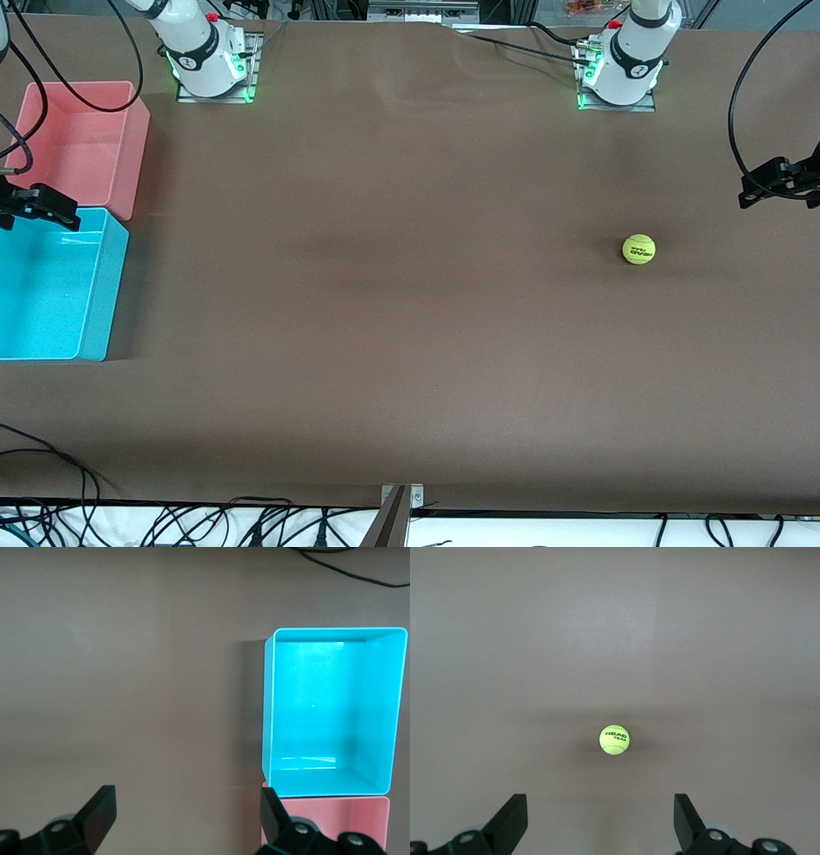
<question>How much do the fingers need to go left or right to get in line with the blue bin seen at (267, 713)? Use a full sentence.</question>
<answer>Lining my fingers up with the blue bin seen at (267, 713) takes a sideways move of 0.138 m right.</answer>
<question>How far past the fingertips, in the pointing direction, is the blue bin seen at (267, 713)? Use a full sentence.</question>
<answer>The forward distance from the fingertips along the approach axis to the blue bin seen at (267, 713) is 0.342 m.</answer>
